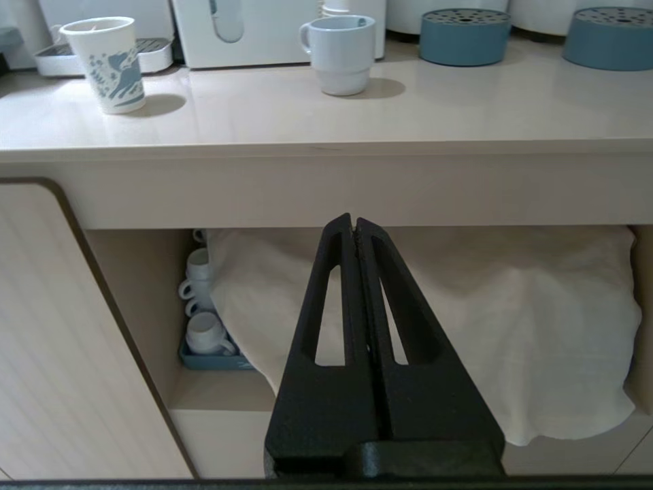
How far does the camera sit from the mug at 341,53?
19.7 inches
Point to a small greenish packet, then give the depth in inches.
There isn't a small greenish packet in this view.
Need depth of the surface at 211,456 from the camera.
34.3 inches
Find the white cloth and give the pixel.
492,314
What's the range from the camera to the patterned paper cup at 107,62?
18.7 inches
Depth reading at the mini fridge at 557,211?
I don't see the mini fridge anywhere in the frame.
